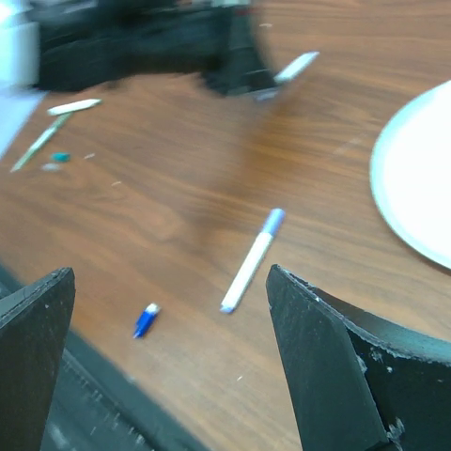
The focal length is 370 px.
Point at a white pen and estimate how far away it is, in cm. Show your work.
Location: (260, 246)
Edge pixels: (225, 312), (280, 209)
Size in the image = sqrt((280 - 225)^2 + (312 - 209)^2) = 117 px
Physical size: about 12.3 cm
Distance = focal length * physical size / size in the image = 370 * 12.3 / 117 = 38.9 cm
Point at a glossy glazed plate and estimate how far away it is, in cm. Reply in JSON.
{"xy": [419, 155], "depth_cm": 34.9}
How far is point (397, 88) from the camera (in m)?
0.39
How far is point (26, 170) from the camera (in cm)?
64.9
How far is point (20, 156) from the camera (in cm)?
67.6
